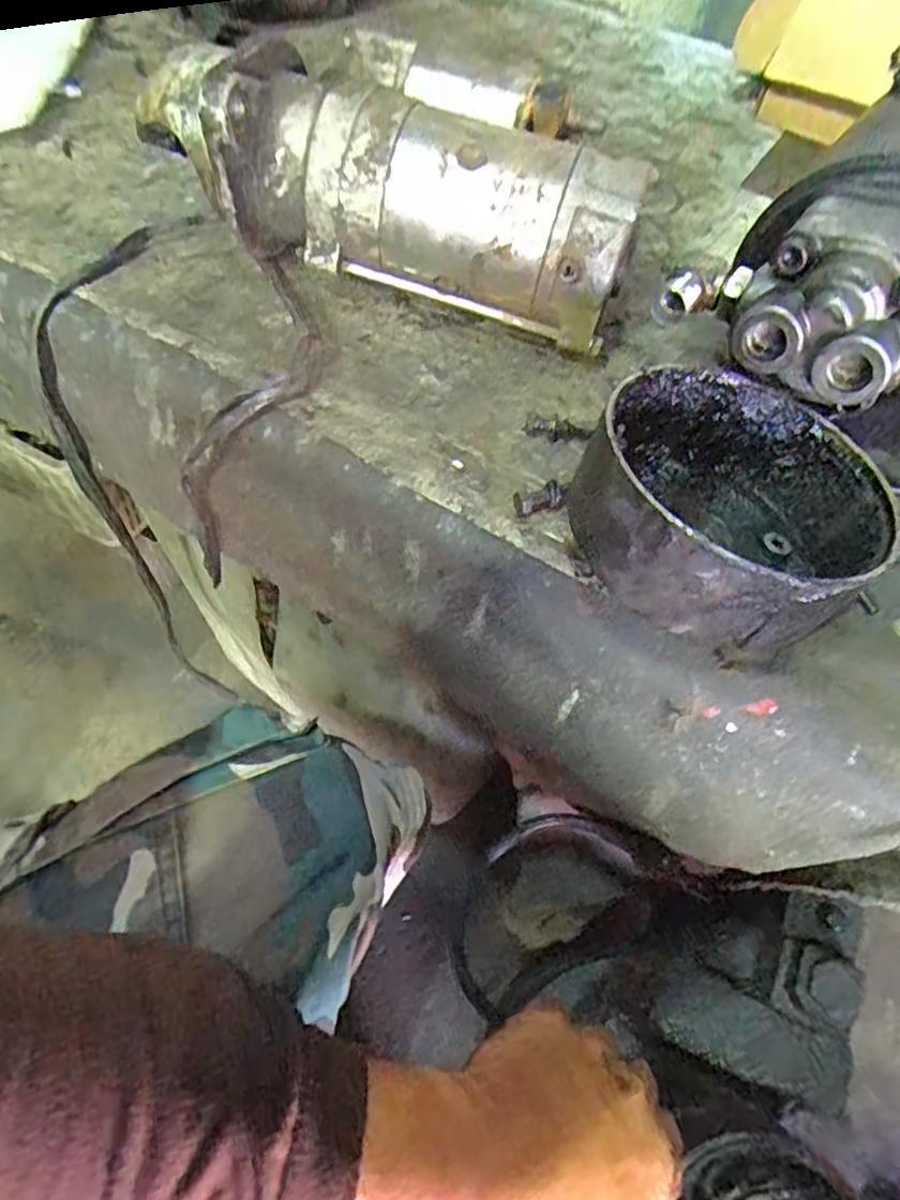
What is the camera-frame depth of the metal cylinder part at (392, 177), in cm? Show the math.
Edge pixels: (138, 97), (626, 267)
Physical size across the line of sight ~ 27.7 cm
Size in pixels = sqrt((626 - 138)**2 + (267 - 97)**2) = 517 px
Focal length ~ 650 px
Distance = focal length * physical size / size in pixels = 650 * 27.7 / 517 = 34.8 cm
